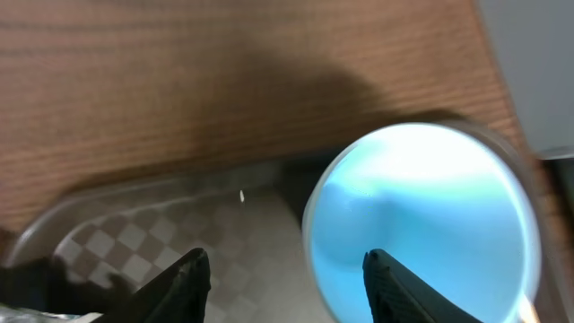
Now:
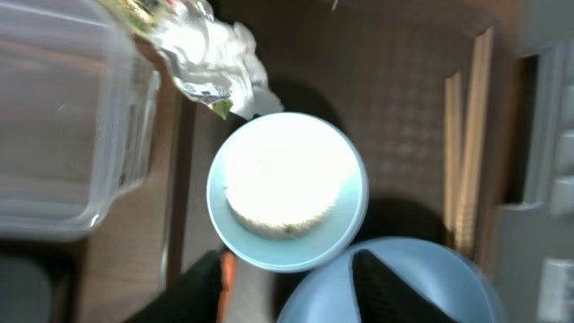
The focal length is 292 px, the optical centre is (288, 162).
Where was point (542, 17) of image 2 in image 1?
[546, 109]
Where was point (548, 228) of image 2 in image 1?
out of view
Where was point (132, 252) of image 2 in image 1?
out of view
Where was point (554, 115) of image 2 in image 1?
out of view
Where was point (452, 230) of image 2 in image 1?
out of view
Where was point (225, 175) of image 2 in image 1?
out of view
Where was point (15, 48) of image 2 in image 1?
out of view
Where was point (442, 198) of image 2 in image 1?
out of view
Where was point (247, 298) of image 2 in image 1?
out of view
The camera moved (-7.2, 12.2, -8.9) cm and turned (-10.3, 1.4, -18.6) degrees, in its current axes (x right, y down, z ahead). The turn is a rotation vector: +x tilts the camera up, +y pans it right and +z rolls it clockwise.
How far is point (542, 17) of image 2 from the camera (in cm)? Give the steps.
Same point in image 1: (546, 109)
Lens distortion: small
With the camera's turn undone = (546, 109) rotated by (10.3, -1.4, 18.6) degrees = (551, 141)
Parallax in y = 141 - 17 = 124 px
Pixels from centre = 141 - 162 = -21 px
Depth = (focal length * move down - pixels from centre * move ahead) / parallax = (292 * 12.2 - (-21) * (-8.9)) / 124 = (3562.4 - 186.9) / 124 = 3375.5 / 124 = 27.2 cm
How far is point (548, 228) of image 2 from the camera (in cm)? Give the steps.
Same point in image 1: out of view, so can't triangulate
Estimated depth ~ 24.4 cm
